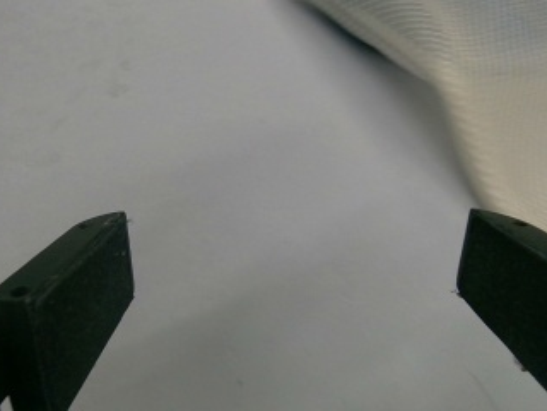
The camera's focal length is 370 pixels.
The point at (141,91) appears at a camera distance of 21.0 cm.
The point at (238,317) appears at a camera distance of 13.9 cm.
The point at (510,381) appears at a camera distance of 13.1 cm.
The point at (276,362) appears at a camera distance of 13.0 cm.
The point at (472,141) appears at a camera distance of 17.2 cm.
